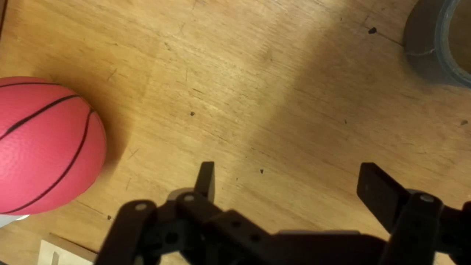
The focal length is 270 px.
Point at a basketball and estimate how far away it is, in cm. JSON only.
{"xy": [48, 147], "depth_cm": 20.0}
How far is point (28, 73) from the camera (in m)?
0.289
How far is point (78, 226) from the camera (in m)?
0.334
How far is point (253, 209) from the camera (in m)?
0.293
